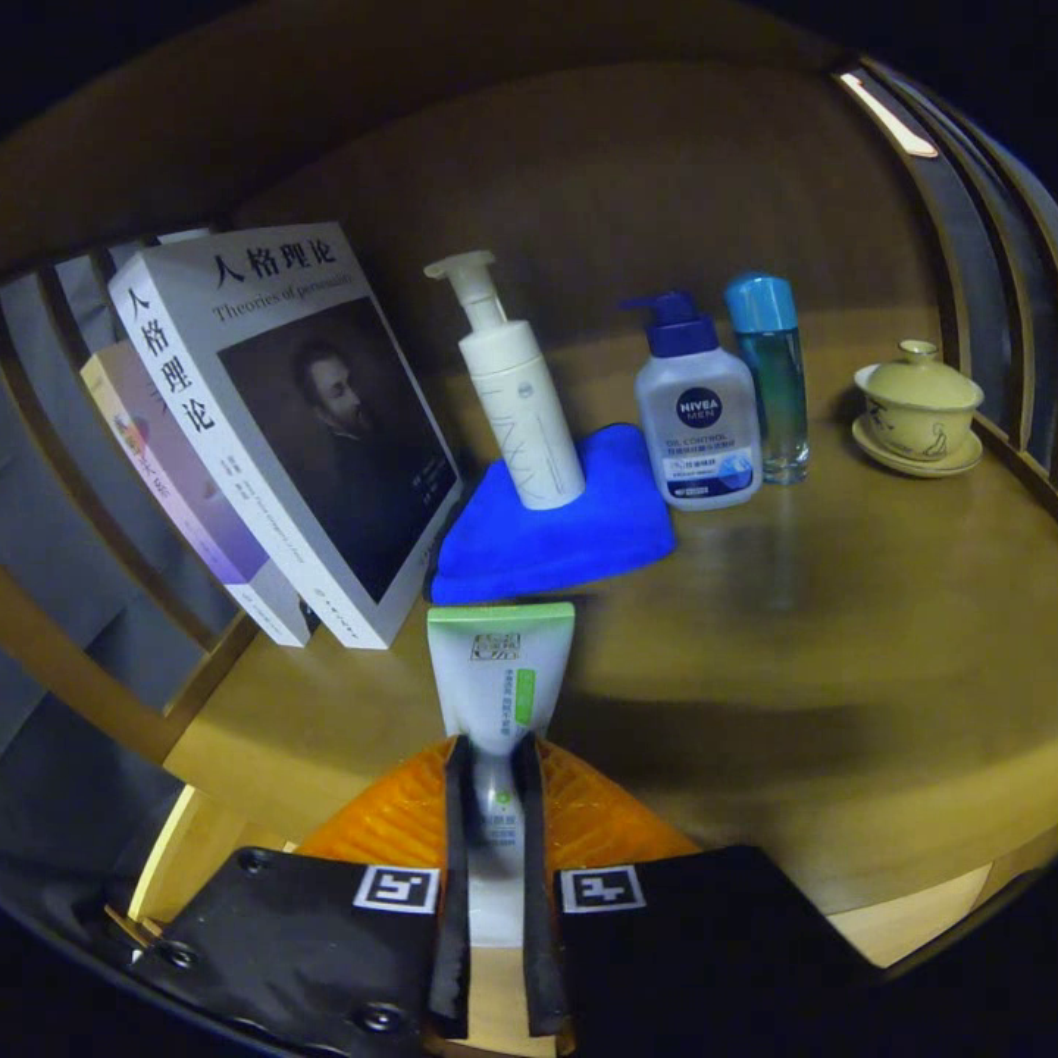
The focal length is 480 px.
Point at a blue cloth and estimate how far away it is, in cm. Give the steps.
Position in the image: (515, 553)
Edge pixels: (438, 556), (655, 486)
Size in the image = √((655 − 438)² + (556 − 486)²) = 228 px
True size ≈ 12.9 cm
Distance from the camera = focal length × true size / size in the image = 480 × 12.9 / 228 = 27.2 cm
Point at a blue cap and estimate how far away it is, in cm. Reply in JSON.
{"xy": [763, 313], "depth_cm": 18.2}
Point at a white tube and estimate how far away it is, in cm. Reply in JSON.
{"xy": [501, 644], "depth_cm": 15.3}
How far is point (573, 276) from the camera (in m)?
0.28
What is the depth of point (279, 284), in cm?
19.6
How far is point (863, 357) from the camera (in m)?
0.25
